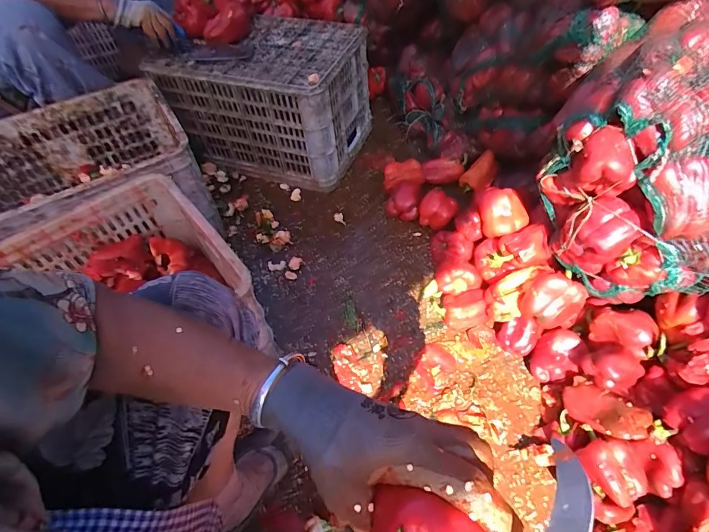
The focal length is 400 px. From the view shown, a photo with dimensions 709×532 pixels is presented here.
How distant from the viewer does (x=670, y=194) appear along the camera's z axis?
52.8cm

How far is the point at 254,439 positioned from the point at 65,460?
1.257ft

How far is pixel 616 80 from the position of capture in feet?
1.95

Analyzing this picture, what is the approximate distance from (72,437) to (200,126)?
0.93 m

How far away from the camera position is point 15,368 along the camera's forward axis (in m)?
0.23

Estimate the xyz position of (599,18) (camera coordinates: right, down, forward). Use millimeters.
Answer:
(415, -418, 674)

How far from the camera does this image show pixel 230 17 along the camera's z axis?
1.02 m

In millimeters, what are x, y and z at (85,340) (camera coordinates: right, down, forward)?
(-185, 51, 271)

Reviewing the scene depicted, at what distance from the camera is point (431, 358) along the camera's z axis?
77.8cm

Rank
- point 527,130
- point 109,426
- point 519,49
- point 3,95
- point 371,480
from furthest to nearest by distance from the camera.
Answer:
point 3,95 > point 527,130 > point 519,49 > point 109,426 > point 371,480

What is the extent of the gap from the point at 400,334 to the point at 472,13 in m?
0.80

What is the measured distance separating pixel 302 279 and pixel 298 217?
19.7 centimetres

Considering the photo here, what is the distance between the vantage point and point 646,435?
23.13 inches

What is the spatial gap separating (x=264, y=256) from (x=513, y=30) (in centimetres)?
74.7

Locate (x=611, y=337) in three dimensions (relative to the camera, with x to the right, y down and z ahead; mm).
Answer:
(436, 121, 671)

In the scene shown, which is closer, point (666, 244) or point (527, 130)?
point (666, 244)

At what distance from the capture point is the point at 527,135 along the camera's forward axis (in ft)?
3.02

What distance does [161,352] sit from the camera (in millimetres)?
289

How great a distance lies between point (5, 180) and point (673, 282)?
135.8cm

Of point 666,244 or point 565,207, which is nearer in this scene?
point 666,244

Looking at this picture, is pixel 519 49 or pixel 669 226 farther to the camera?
pixel 519 49

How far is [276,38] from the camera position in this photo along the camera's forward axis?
1037 mm

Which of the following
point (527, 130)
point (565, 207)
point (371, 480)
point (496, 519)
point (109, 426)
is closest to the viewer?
point (496, 519)
